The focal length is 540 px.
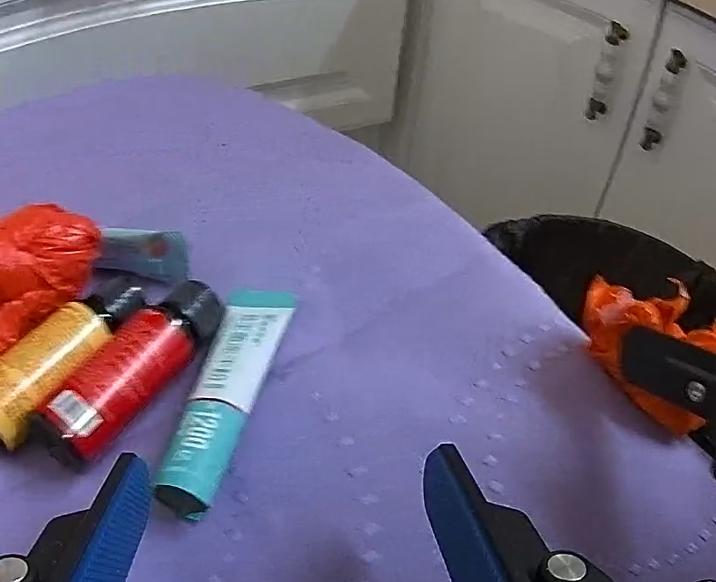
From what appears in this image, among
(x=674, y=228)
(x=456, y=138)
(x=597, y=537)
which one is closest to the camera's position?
(x=597, y=537)

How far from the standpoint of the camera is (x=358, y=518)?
0.136 m

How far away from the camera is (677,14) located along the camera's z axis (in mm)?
433

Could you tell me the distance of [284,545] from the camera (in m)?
0.128

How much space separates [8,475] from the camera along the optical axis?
12.6cm

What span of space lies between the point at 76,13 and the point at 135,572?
527mm

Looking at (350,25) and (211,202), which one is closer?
(211,202)

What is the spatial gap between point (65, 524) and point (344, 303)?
0.428 feet

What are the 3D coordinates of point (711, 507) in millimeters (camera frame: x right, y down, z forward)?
(122, 69, 143)

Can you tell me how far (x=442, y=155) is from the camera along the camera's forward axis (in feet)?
2.623

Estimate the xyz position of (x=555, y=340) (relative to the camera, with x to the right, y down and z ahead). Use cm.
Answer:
(7.4, 1.7, 19.2)

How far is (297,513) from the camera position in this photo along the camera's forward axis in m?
0.135

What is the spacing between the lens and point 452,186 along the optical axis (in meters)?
0.808

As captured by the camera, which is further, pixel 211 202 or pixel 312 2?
pixel 312 2

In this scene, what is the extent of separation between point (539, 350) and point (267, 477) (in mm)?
106

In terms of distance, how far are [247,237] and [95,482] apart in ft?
0.388

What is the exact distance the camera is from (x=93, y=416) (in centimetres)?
12.7

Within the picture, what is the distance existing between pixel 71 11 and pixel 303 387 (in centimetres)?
48.8

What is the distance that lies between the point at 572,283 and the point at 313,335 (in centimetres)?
31.9

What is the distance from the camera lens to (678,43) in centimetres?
44.9

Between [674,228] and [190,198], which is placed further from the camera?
[674,228]

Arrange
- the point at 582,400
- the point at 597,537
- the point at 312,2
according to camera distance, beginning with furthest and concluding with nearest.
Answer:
the point at 312,2, the point at 582,400, the point at 597,537

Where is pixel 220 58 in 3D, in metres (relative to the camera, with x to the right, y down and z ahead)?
(-0.153, -0.275, 0.576)
